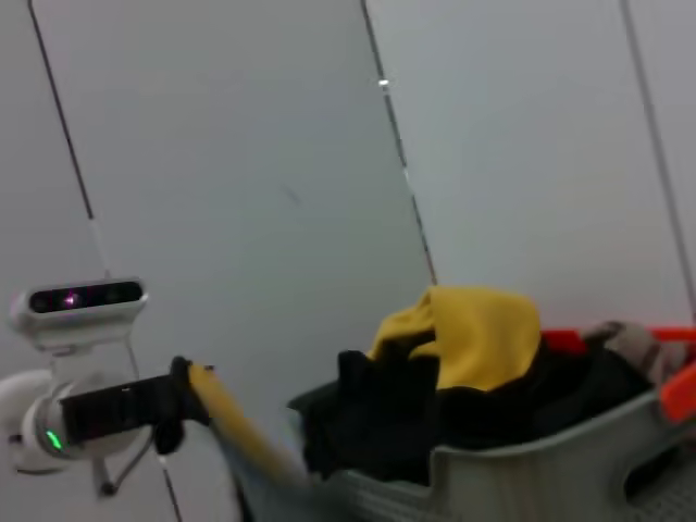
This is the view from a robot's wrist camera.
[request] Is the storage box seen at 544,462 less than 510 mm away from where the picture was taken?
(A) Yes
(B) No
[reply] A
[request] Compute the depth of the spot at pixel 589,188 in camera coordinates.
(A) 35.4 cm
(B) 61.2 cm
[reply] B
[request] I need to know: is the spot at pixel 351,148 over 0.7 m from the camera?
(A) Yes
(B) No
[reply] A
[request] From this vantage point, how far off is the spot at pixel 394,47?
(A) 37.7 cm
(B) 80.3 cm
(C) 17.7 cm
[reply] B
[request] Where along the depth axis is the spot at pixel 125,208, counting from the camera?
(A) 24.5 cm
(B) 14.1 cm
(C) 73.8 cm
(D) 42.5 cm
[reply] C
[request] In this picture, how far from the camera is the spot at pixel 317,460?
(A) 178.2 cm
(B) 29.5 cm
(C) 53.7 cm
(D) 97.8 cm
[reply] C
